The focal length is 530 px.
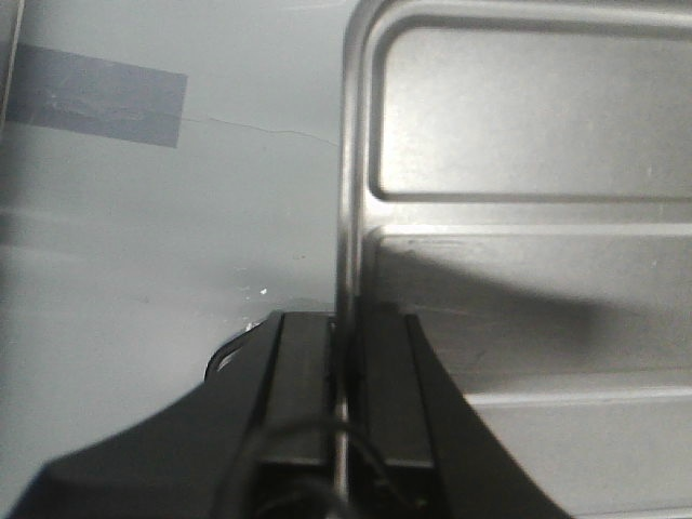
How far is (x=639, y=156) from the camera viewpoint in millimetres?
128

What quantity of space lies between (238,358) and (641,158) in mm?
102

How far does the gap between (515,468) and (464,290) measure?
0.067 m

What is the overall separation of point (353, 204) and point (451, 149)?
26 mm

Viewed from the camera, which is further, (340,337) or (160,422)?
(340,337)

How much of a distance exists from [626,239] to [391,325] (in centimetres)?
6.8

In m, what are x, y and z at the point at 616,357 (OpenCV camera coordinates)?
(0.072, 0.031, 0.140)

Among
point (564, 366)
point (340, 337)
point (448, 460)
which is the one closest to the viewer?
point (448, 460)

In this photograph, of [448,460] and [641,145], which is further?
[641,145]

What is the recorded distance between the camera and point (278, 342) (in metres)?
0.099

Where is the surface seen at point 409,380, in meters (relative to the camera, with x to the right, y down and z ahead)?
(0.012, 0.023, 0.086)

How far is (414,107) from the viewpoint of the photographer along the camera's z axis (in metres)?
0.118

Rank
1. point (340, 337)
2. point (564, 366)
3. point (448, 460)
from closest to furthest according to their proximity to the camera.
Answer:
point (448, 460) → point (340, 337) → point (564, 366)

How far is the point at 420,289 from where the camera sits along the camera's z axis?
0.417 feet

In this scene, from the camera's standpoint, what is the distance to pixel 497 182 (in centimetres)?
12.6

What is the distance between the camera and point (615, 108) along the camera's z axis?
126mm

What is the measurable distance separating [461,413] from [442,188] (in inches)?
2.30

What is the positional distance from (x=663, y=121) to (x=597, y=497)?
100 millimetres

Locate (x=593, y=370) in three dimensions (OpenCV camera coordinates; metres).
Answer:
(0.066, 0.035, 0.140)

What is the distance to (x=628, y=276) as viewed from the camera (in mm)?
134

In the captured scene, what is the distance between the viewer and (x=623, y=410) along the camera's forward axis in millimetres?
145

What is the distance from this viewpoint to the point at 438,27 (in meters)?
0.115

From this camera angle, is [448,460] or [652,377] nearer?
[448,460]
